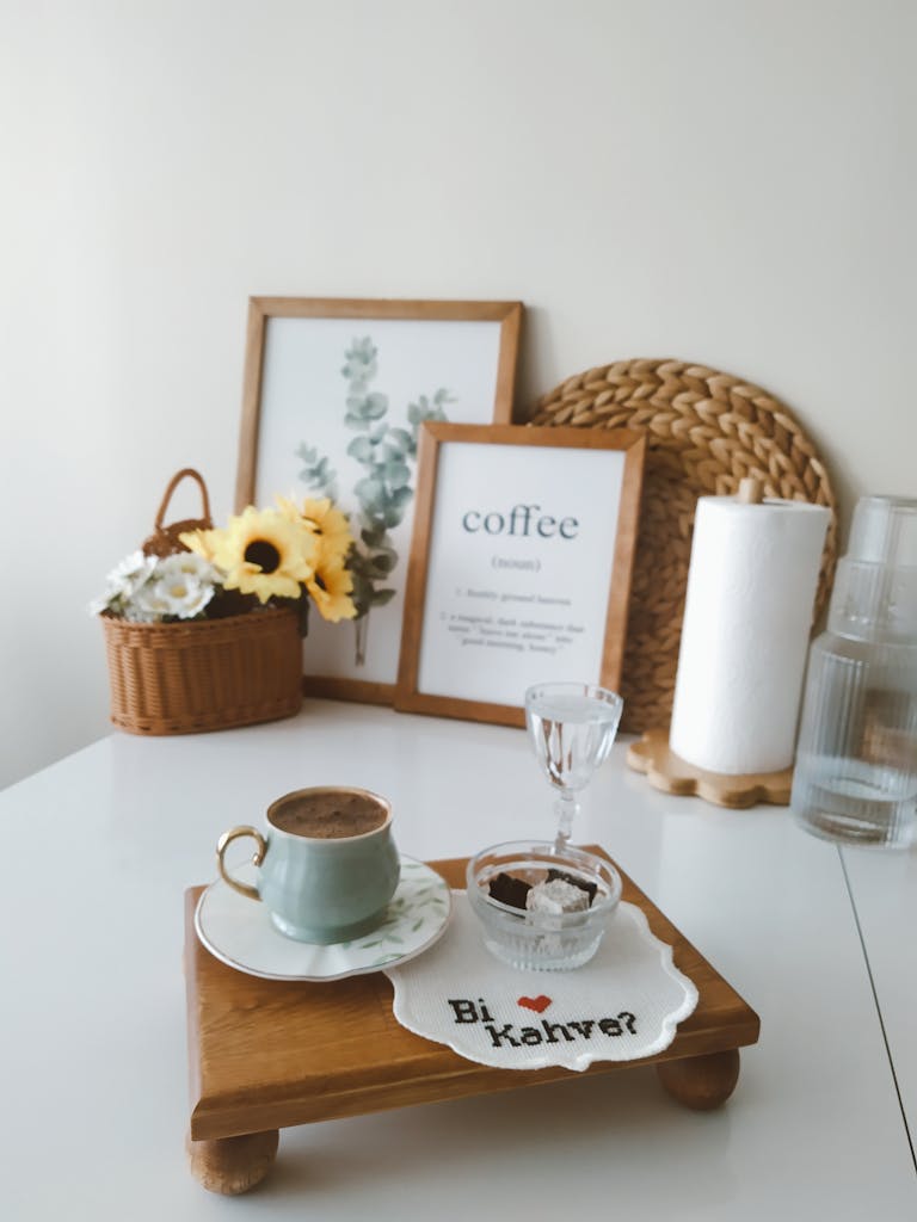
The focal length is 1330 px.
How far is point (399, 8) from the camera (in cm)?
120.0
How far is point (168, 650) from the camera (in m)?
1.143
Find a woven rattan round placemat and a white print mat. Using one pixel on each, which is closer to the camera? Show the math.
Woven rattan round placemat: at (679, 473), depth ≈ 118.8 cm
White print mat: at (545, 1001), depth ≈ 73.9 cm
Comparison: 73.9 < 118.8
Closer: white print mat
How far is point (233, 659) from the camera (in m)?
1.172
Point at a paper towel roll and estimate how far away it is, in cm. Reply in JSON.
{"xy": [745, 633], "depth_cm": 106.6}
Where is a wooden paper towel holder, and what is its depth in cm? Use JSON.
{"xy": [701, 777], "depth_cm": 107.6}
